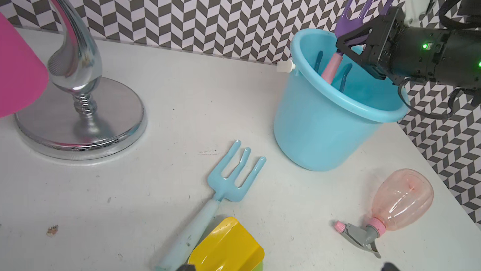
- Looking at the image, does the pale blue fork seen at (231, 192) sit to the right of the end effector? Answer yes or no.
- no
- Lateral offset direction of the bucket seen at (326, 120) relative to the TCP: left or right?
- right
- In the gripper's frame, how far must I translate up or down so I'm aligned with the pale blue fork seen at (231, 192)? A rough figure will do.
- 14cm down
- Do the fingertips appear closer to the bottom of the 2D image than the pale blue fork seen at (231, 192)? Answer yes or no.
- yes
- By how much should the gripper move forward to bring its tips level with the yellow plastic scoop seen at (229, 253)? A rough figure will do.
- 13cm
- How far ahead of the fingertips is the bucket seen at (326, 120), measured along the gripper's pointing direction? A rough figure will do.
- 26cm
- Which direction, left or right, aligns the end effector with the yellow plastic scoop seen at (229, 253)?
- left
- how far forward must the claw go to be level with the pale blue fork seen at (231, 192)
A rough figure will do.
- 21cm
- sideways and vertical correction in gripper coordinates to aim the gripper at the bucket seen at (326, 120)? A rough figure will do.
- 8cm to the right, then 4cm down
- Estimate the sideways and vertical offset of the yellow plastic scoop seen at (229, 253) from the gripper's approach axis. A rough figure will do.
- 6cm to the left, then 17cm down
